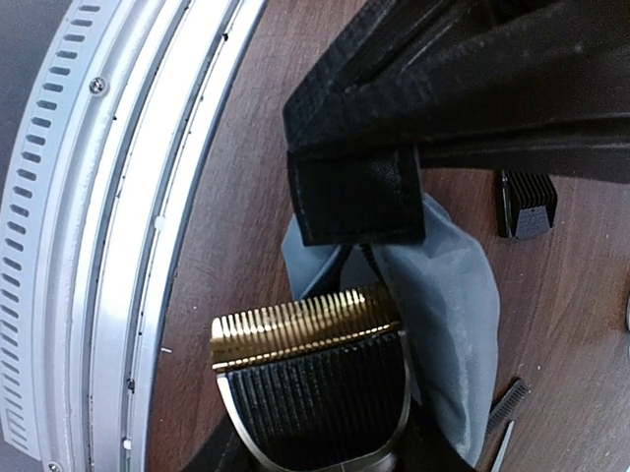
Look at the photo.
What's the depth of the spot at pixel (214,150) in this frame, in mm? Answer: 167 mm
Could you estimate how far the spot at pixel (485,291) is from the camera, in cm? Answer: 6.4 cm
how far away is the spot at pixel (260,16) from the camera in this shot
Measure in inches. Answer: 6.4 in
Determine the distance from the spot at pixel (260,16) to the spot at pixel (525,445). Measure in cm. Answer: 39.8 cm
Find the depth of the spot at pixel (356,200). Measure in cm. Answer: 6.5 cm
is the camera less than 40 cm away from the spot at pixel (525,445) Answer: Yes
